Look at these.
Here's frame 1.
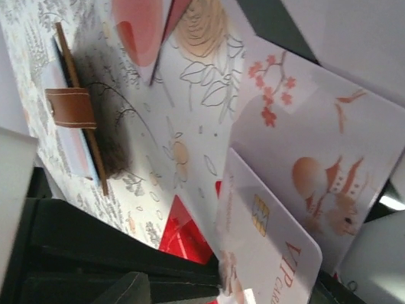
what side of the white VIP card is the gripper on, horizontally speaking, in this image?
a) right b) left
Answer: b
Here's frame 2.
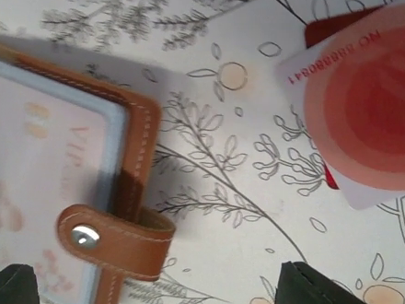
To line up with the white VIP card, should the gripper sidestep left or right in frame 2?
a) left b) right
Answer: a
